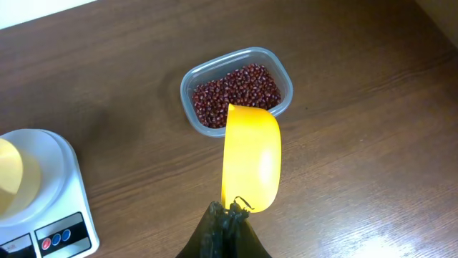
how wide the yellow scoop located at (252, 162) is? 3 cm.
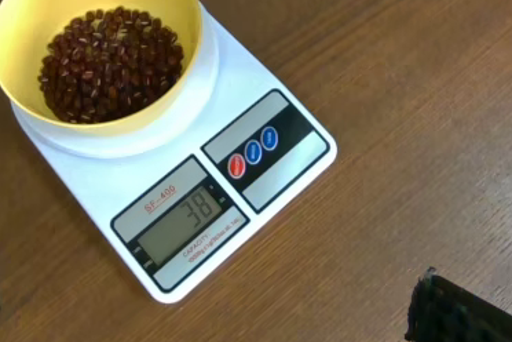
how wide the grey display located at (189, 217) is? 2 cm.
